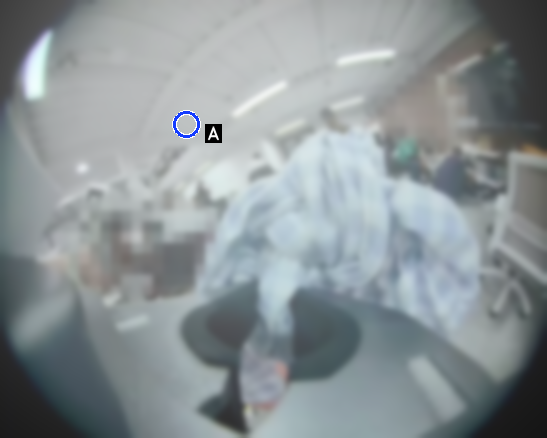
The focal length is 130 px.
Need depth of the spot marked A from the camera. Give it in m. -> 2.31 m.
